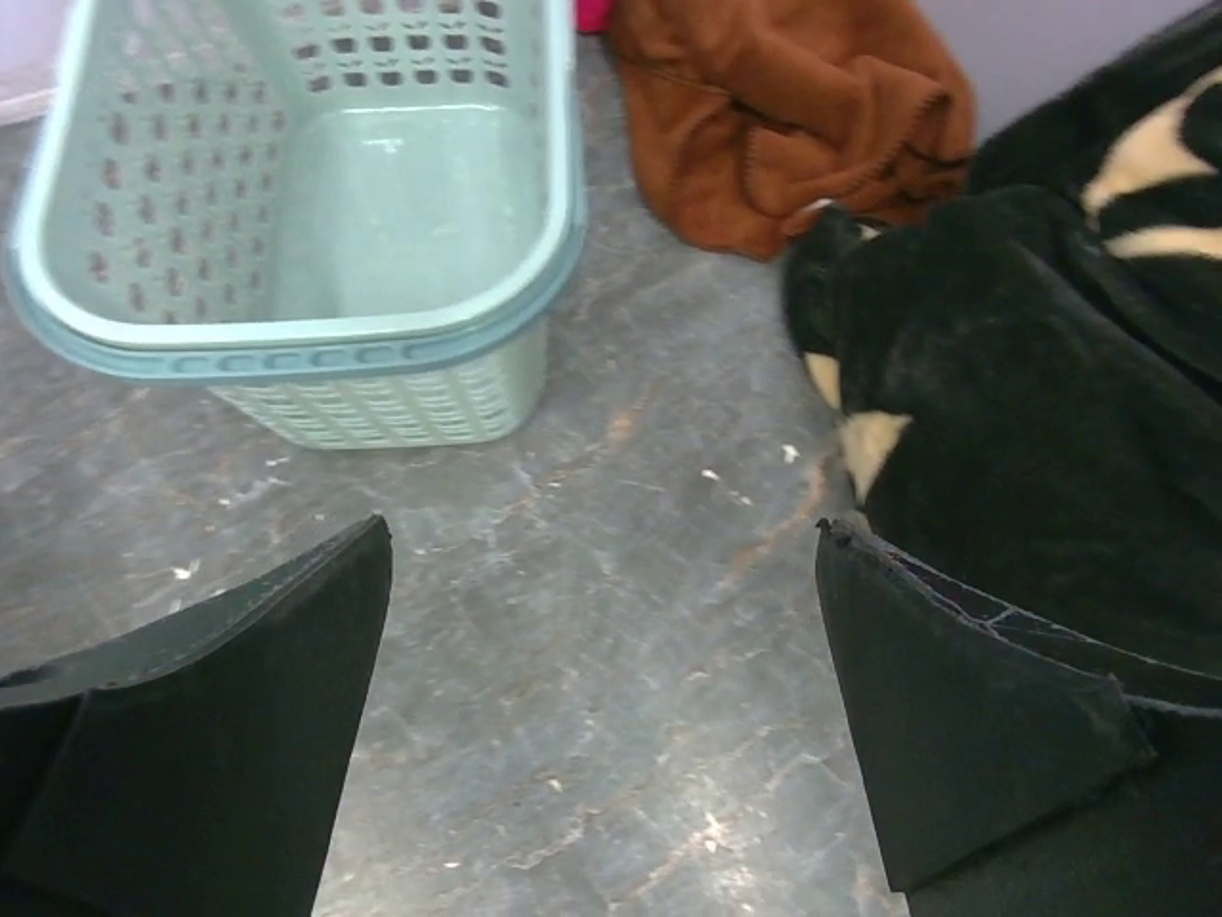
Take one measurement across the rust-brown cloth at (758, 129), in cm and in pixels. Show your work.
Physical size ≈ 20.7 cm
Opposite edges: (631, 129), (972, 129)
Size in pixels = 972 - 631 = 341 px
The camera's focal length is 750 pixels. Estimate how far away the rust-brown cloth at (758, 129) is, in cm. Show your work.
Distance = focal length × physical size / size in pixels = 750 × 20.7 / 341 = 45.5 cm
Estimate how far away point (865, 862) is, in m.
0.353
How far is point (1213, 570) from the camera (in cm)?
25.0
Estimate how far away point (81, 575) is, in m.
0.386
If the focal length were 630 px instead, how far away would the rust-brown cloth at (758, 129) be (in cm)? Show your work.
Distance = focal length × physical size / size in pixels = 630 × 20.7 / 341 = 38.2 cm
